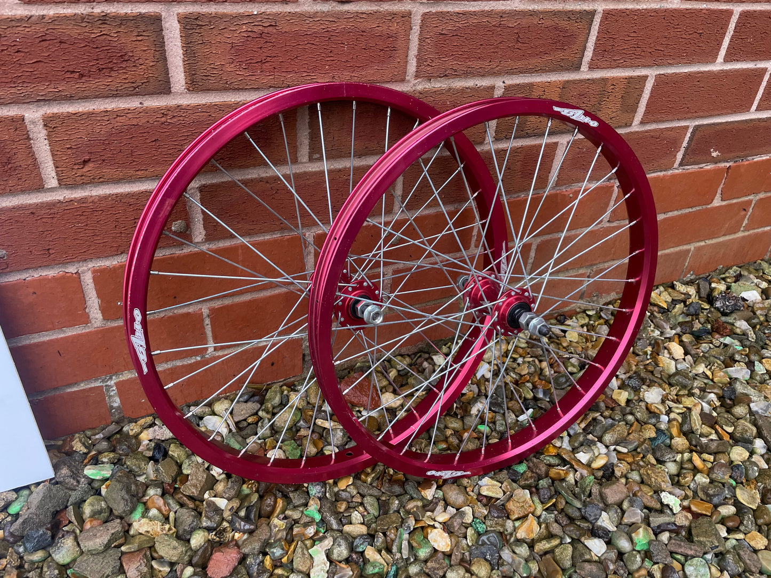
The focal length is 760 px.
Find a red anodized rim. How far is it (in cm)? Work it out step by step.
Location: (148, 252)
Endpoints: (209, 462), (259, 98)
Apparent span = √((259 - 209)² + (462 - 98)²) = 367 px
Real span ≈ 33.8 cm
Depth = focal length × real span / apparent span = 760 × 33.8 / 367 = 70.0 cm
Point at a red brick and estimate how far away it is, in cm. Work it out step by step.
Location: (292, 48)
Endpoints: (184, 51), (408, 44)
Apparent span = √((408 - 184)² + (51 - 44)²) = 224 px
Real span ≈ 21.0 cm
Depth = focal length × real span / apparent span = 760 × 21.0 / 224 = 71.2 cm
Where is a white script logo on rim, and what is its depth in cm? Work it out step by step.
Location: (140, 340)
Endpoints: (135, 308), (144, 372)
Apparent span = √((144 - 135)² + (372 - 308)²) = 65 px
Real span ≈ 5.8 cm
Depth = focal length × real span / apparent span = 760 × 5.8 / 65 = 67.8 cm
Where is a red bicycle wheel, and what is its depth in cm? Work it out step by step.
Location: (253, 277)
Endpoints: (209, 462), (296, 88)
Apparent span = √((296 - 209)² + (462 - 88)²) = 384 px
Real span ≈ 39.9 cm
Depth = focal length × real span / apparent span = 760 × 39.9 / 384 = 79.0 cm
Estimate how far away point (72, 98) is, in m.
0.667
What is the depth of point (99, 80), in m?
0.667
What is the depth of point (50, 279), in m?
0.737
